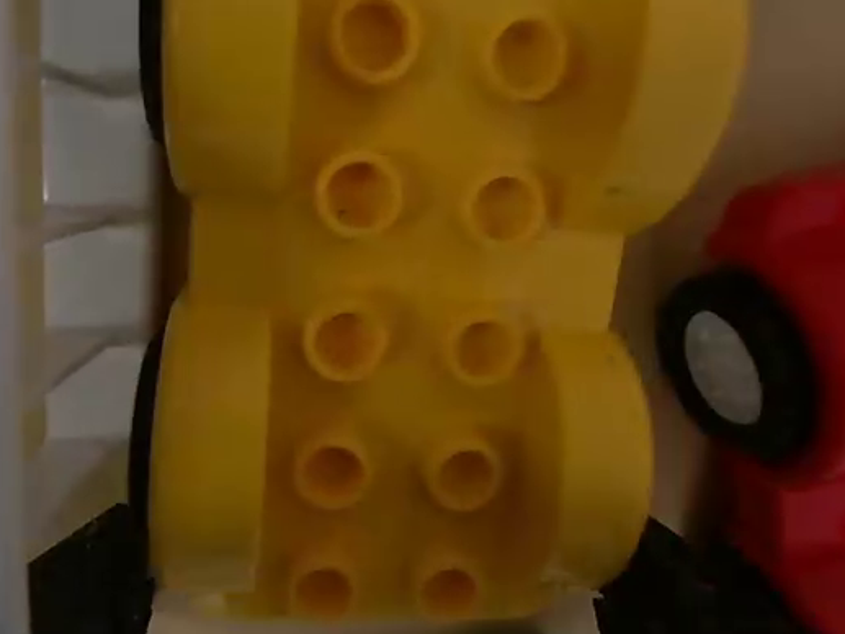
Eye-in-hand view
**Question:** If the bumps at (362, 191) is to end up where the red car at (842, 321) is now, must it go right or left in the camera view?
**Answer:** right

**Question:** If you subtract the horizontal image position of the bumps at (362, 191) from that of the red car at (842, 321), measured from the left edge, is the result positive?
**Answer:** yes

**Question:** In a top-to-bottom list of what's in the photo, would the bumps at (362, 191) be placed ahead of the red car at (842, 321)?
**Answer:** yes

